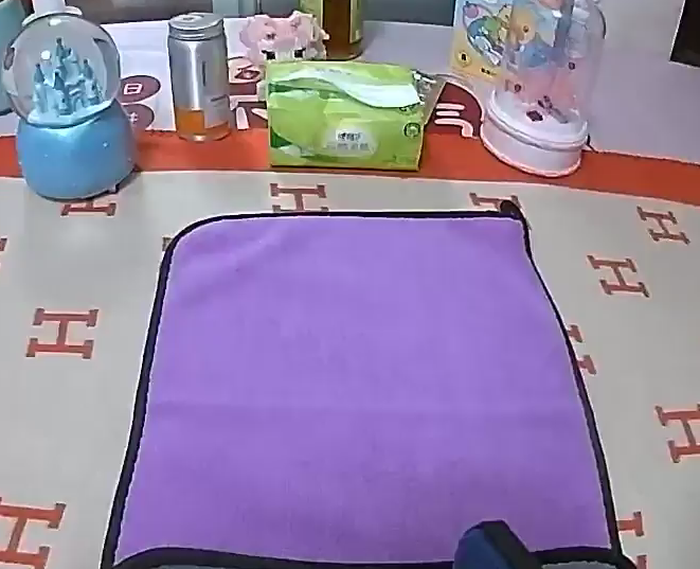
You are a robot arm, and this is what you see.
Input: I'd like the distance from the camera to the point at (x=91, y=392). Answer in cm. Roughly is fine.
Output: 38
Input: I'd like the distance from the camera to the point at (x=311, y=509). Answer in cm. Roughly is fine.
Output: 34
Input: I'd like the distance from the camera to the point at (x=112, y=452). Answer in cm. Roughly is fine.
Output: 35
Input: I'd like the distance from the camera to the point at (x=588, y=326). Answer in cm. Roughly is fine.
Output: 47
